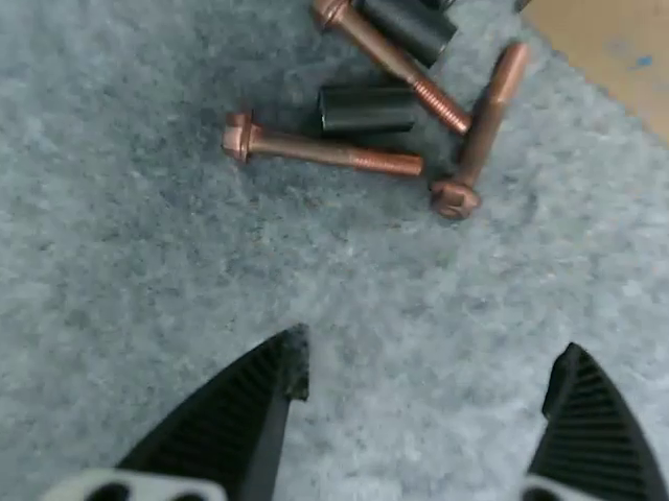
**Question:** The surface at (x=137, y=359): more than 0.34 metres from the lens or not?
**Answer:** no

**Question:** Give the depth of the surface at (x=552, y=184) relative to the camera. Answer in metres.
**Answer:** 0.191 metres

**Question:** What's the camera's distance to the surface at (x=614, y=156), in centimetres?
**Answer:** 19.5 centimetres

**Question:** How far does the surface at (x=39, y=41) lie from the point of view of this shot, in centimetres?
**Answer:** 17.1 centimetres

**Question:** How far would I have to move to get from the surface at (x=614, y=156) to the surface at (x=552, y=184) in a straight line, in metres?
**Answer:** 0.030 metres

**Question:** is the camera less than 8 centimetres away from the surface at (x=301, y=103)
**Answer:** no

